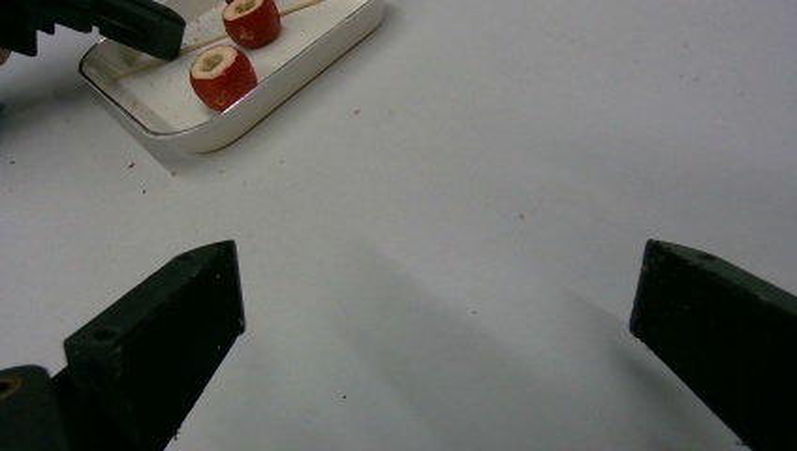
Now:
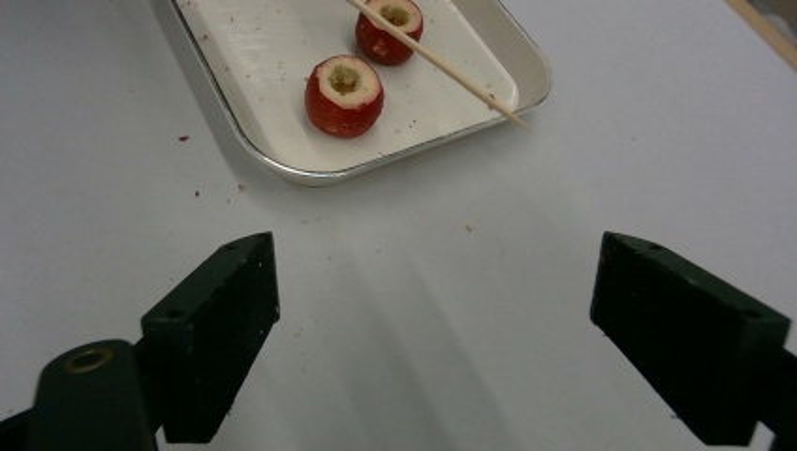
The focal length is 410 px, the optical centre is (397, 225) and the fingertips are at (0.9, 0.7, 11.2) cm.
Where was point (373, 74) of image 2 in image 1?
[229, 46]
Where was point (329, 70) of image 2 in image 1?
[199, 63]
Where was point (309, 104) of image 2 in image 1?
[197, 94]
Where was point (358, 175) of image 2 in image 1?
[255, 121]
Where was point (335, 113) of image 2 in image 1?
[211, 87]
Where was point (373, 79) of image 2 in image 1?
[231, 51]
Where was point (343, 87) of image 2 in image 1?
[212, 68]
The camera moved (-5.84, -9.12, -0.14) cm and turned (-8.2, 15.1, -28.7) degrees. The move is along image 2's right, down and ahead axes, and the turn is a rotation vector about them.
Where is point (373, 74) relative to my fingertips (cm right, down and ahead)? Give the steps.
Match in image 1: (229, 46)
Lens distortion: small
Corrected for the turn = (229, 46) rotated by (8.2, -15.1, 28.7) degrees = (222, -162)
Shift in y = -162 - 74 = -236 px
Pixels from centre = -162 - 225 = -387 px
Depth = (focal length * move down - pixels from centre * move ahead) / shift = (410 * (-9.12) - (-387) * (-0.14)) / (-236) = (-3739.2 - 54.18) / (-236) = -3793.38 / (-236) = 16.1 cm
Right of the camera = (x - centre x) * depth / focal length = (373 - 397) * 16.1 / 410 = -0.9 cm
Down from the camera = (y - centre y) * depth / focal length = (74 - 225) * 16.1 / 410 = -5.9 cm
Offset = (right, down, depth) - fingertips = (-0.9, -5.9, 16.1) - (0.9, 0.7, 11.2) = (-1.8, -6.6, 4.9) cm
Would the fingertips close on that exact spot? no
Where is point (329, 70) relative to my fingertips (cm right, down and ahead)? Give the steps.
Match in image 1: (199, 63)
Lens distortion: small
Corrected for the turn = (199, 63) rotated by (8.2, -15.1, 28.7) degrees = (175, -170)
Shift in y = -170 - 70 = -240 px
Pixels from centre = -170 - 225 = -395 px
Depth = (focal length * move down - pixels from centre * move ahead) / shift = (410 * (-9.12) - (-395) * (-0.14)) / (-240) = (-3739.2 - 55.3) / (-240) = -3794.5 / (-240) = 15.8 cm
Right of the camera = (x - centre x) * depth / focal length = (329 - 397) * 15.8 / 410 = -2.6 cm
Down from the camera = (y - centre y) * depth / focal length = (70 - 225) * 15.8 / 410 = -6.0 cm
Offset = (right, down, depth) - fingertips = (-2.6, -6.0, 15.8) - (0.9, 0.7, 11.2) = (-3.5, -6.7, 4.6) cm
Would the fingertips close on that exact spot? no
